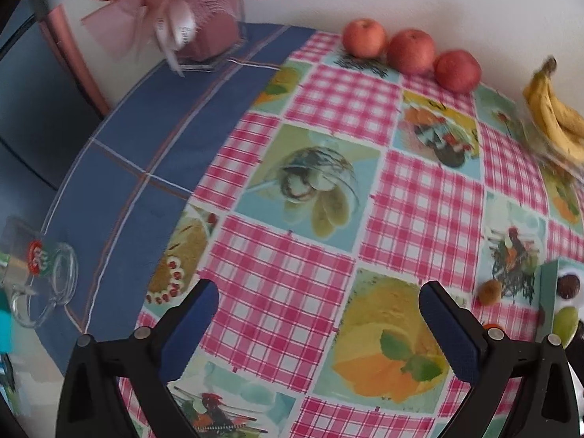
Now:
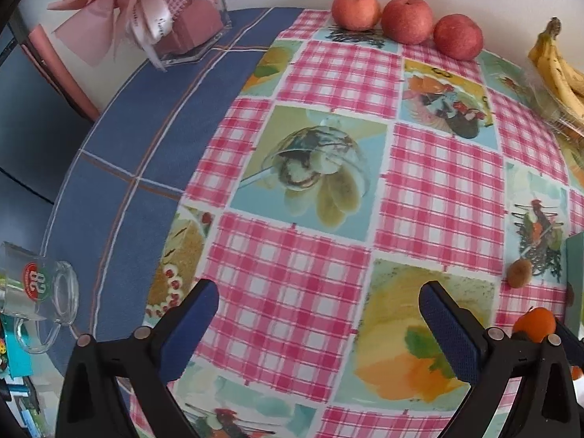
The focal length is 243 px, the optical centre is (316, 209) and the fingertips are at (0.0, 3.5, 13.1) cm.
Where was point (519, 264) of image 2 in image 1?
[489, 285]
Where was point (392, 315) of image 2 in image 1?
[369, 319]
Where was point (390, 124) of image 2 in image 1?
[383, 150]
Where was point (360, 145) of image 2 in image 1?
[354, 167]
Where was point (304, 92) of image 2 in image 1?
[309, 114]
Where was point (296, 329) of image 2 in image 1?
[284, 323]
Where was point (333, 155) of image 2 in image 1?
[329, 174]
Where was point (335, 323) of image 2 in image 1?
[319, 321]
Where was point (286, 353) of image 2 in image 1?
[273, 345]
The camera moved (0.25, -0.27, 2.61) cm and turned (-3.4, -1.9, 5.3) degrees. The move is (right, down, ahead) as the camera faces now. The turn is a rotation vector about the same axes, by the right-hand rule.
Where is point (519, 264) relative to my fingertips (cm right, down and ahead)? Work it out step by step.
In image 1: (489, 285)
Lens distortion: too large to triangulate
Estimated depth ≈ 14.3 cm
Right of the camera ≈ 16.5 cm
Down from the camera ≈ 4.5 cm
From the fingertips = (right, down, depth) − fingertips = (16.5, 4.5, 14.3) − (0.0, 3.5, 13.1) = (16.5, 1.0, 1.2) cm
Would closing now pinch that exact spot? no
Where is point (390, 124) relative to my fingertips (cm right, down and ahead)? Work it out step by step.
In image 1: (383, 150)
Lens distortion: small
Without the rotation = (383, 150) rotated by (3.4, 1.9, -5.3) degrees = (386, 127)
Disparity in x = 386 − 390 = -4 px, too small to triangulate
Estimated depth ≈ 20.8 cm
Right of the camera ≈ 6.9 cm
Down from the camera ≈ -7.9 cm
From the fingertips = (right, down, depth) − fingertips = (6.9, -7.9, 20.8) − (0.0, 3.5, 13.1) = (6.9, -11.4, 7.7) cm
Would closing now pinch that exact spot? no
